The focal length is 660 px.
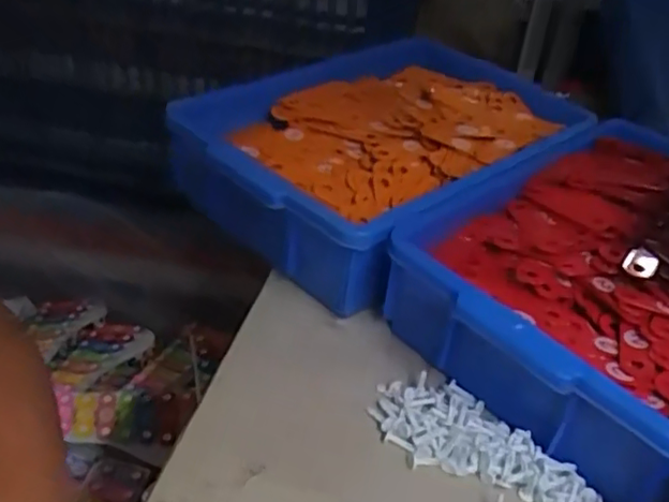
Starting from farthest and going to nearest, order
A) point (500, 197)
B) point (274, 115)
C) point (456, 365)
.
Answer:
point (274, 115) → point (500, 197) → point (456, 365)

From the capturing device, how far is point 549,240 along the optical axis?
0.51 m

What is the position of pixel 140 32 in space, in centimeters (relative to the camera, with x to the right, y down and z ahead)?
(-29.2, -33.0, 101.4)

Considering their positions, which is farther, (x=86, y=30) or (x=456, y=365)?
(x=86, y=30)

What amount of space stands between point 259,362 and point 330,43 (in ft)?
1.85

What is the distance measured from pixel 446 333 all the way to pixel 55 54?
89.9cm

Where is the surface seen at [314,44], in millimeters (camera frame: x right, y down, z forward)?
(-28, -292, 932)

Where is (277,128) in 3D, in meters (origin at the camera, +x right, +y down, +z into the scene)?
(-0.055, -0.118, 0.633)

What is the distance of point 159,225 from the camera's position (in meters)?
1.12

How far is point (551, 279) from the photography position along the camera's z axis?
0.50 meters

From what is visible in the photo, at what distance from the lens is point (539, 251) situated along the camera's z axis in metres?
0.50

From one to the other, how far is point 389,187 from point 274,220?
0.374 feet

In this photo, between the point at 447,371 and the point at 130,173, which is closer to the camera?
the point at 447,371

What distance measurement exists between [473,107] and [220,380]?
0.37 m

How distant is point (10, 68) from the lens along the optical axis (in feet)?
3.44

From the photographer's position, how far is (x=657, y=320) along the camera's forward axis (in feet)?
1.51

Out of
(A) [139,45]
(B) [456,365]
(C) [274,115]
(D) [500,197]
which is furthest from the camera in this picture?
(A) [139,45]

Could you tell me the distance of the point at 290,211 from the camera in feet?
1.60

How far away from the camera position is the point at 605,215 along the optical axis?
0.53 m

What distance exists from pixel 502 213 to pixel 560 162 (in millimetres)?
75

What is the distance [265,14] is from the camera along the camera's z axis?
925 millimetres

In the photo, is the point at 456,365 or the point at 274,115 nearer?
the point at 456,365

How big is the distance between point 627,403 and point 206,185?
37.0cm
